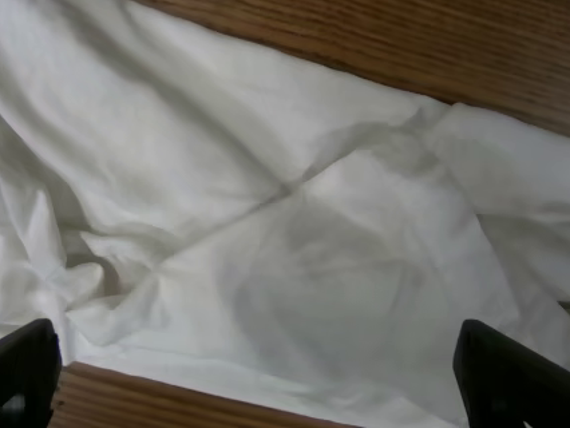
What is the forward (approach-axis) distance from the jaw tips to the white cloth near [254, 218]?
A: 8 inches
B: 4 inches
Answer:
B: 4 inches
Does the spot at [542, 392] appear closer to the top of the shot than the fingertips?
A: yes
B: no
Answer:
B: no
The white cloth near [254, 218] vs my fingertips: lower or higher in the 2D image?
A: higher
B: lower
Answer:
A: higher
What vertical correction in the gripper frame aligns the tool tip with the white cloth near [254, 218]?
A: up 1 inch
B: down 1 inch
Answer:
B: down 1 inch
